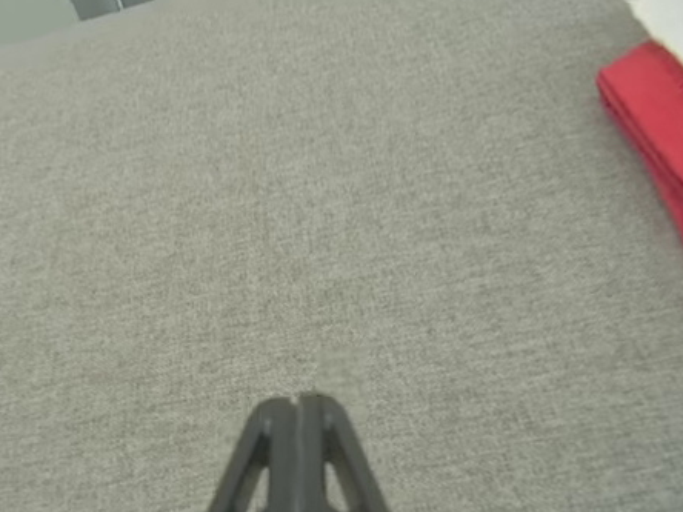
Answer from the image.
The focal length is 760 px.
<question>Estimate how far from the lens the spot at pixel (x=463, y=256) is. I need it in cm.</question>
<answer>approximately 19.5 cm</answer>
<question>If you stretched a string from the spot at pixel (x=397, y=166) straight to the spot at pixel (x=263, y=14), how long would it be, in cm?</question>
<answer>approximately 14.0 cm</answer>
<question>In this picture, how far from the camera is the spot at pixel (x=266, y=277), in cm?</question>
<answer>approximately 20.3 cm</answer>
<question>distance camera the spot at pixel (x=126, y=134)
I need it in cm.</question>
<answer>approximately 27.3 cm</answer>
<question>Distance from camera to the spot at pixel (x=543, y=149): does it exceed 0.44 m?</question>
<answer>nope</answer>
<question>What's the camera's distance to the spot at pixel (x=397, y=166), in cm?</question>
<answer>approximately 22.7 cm</answer>
